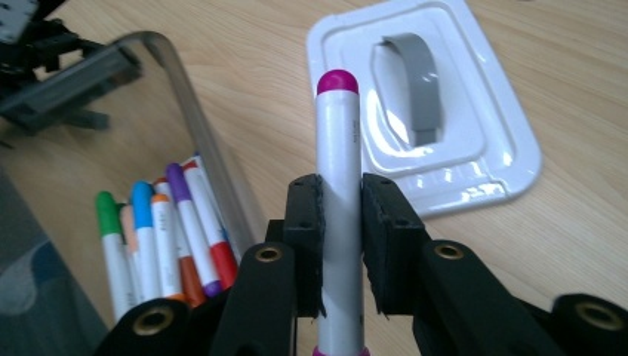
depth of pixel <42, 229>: 33.8 centimeters
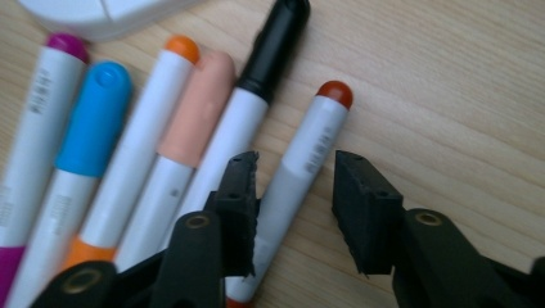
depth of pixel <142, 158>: 11.0 centimeters
